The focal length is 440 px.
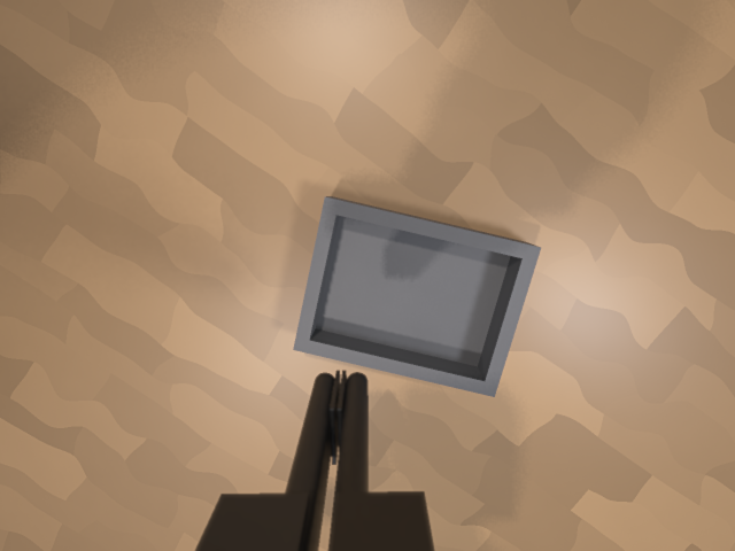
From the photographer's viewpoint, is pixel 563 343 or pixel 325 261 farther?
pixel 563 343

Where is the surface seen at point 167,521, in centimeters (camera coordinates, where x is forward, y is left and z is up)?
(25.2, 11.5, -14.2)

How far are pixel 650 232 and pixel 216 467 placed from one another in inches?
10.07

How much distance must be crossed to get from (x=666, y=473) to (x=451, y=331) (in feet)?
0.46

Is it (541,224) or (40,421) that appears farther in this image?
(40,421)

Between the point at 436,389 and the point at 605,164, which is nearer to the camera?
the point at 605,164

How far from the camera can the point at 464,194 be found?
8.24 inches

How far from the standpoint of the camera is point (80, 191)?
0.22 metres

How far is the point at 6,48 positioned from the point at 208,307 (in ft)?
0.50

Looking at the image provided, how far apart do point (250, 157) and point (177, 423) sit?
0.487 feet

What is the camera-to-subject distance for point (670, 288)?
21.3 cm

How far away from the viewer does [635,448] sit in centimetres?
23.0

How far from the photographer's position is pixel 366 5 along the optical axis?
0.641 feet

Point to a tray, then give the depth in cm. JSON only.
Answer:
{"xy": [414, 295], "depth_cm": 21.7}

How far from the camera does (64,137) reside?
0.21 metres

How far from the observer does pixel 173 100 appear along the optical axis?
20.7 cm

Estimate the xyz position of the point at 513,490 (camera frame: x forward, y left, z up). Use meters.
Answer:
(0.238, -0.080, -0.117)

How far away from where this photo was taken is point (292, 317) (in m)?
0.23
